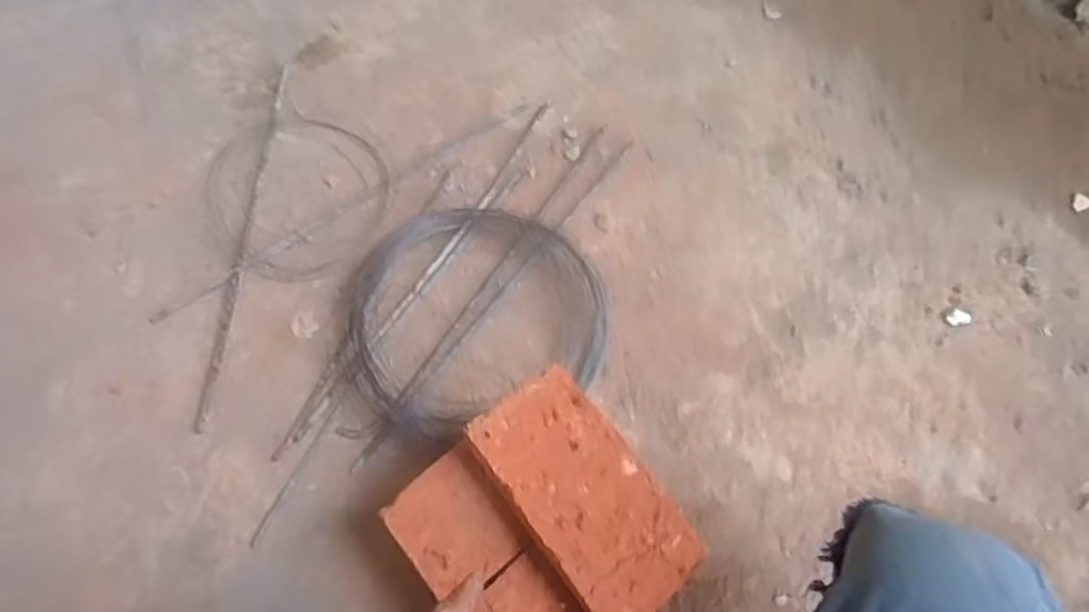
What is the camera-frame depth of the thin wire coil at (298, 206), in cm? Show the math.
Edge pixels: (205, 196), (390, 196)
Physical size across the line of sight ≈ 24.0 cm
Size in the image = 390 − 205 = 185 px
Focal length ≈ 740 px
Distance = focal length × physical size / size in the image = 740 × 24.0 / 185 = 96.0 cm
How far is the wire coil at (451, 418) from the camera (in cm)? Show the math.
Edge pixels: (341, 325), (608, 325)
Physical size across the line of sight ≈ 31.2 cm
Size in the image = 608 − 341 = 267 px
Distance = focal length × physical size / size in the image = 740 × 31.2 / 267 = 86.5 cm
